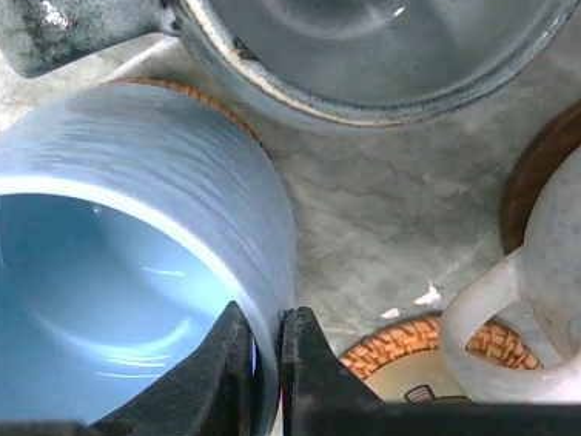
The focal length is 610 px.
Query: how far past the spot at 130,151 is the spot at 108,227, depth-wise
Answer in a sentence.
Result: The depth gap between the spot at 130,151 and the farther spot at 108,227 is 72 mm.
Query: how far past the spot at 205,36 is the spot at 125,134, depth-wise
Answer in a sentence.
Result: The depth gap between the spot at 205,36 and the farther spot at 125,134 is 26 mm.
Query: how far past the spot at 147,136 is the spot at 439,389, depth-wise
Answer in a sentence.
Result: The depth gap between the spot at 147,136 and the farther spot at 439,389 is 69 mm.
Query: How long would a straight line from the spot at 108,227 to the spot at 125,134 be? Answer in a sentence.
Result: The distance from the spot at 108,227 to the spot at 125,134 is 72 mm.
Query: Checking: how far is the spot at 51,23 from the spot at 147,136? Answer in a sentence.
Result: The estimated distance from the spot at 147,136 to the spot at 51,23 is 32 mm.
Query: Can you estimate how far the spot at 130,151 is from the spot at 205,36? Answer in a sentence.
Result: Between the spot at 205,36 and the spot at 130,151, the distance is 32 mm.
